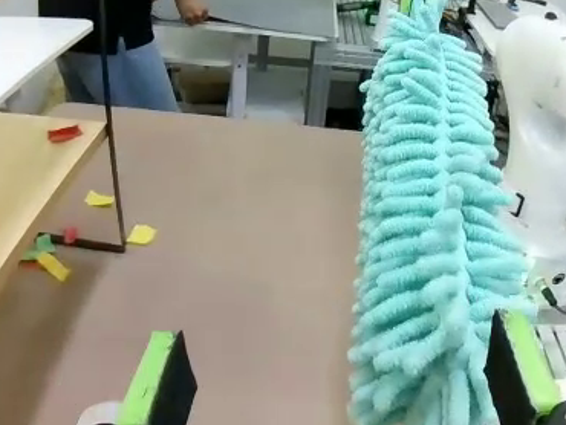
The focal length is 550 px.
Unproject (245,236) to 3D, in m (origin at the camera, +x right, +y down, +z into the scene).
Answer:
(-0.044, 0.028, 0.656)

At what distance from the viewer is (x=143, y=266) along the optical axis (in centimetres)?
59.4

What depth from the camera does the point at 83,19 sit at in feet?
4.323

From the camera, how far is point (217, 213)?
685mm

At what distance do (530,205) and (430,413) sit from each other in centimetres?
59.1

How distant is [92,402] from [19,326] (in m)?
0.123

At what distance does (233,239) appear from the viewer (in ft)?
2.124

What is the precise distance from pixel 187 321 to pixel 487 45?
160.9cm

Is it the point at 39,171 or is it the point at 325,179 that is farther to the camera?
the point at 325,179

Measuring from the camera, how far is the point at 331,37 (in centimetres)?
158.1

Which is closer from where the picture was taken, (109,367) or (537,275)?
(109,367)

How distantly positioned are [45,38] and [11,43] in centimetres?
8.2

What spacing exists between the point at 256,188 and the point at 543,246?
0.416 meters

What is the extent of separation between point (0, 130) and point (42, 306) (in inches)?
7.15

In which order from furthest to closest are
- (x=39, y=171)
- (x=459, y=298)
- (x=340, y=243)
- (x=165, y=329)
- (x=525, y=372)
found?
1. (x=340, y=243)
2. (x=165, y=329)
3. (x=39, y=171)
4. (x=459, y=298)
5. (x=525, y=372)

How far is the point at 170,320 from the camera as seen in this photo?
0.537m

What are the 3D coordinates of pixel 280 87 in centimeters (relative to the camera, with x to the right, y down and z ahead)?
(-1.1, -52.8, 231.7)

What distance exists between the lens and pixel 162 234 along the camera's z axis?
0.643 m

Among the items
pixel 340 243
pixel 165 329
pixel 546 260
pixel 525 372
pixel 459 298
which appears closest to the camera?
pixel 525 372

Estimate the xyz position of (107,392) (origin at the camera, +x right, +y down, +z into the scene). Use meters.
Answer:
(-0.155, 0.161, 0.459)

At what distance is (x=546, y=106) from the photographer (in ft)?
2.113

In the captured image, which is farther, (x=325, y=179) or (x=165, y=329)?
(x=325, y=179)

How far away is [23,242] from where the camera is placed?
37.7 cm
